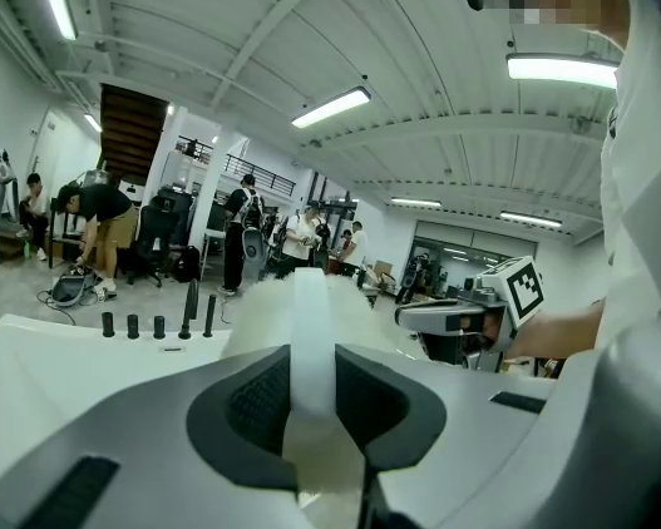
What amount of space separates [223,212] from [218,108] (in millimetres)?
1787

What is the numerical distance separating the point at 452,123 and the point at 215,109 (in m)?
3.304

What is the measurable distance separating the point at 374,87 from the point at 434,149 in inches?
55.10

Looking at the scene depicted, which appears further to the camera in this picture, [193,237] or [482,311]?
[193,237]

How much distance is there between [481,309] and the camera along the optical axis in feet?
0.706

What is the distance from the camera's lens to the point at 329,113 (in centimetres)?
179.9

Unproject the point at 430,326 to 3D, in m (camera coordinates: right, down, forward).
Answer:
(0.130, 0.081, 0.228)

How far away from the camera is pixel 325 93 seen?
1.805 metres

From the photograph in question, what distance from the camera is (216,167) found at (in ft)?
7.952

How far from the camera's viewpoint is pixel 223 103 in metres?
2.100

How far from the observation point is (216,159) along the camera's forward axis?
2.389 meters

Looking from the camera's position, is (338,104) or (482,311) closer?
(482,311)

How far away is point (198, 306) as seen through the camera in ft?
6.081

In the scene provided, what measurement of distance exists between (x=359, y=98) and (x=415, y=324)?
2.105 m

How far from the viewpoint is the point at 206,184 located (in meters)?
2.405

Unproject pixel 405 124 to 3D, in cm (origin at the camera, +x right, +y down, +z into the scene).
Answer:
(101.0, -177.3, 201.4)

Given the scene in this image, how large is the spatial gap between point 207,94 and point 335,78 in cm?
198.1

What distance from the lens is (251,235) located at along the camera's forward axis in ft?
7.282

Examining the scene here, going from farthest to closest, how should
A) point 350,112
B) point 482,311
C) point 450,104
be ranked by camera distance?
point 350,112, point 450,104, point 482,311

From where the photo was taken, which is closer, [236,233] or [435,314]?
[435,314]

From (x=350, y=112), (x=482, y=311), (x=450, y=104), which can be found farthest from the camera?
(x=350, y=112)

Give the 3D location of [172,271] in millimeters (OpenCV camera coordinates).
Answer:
(-2355, 136, 2280)

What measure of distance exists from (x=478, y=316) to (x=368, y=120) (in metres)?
2.891
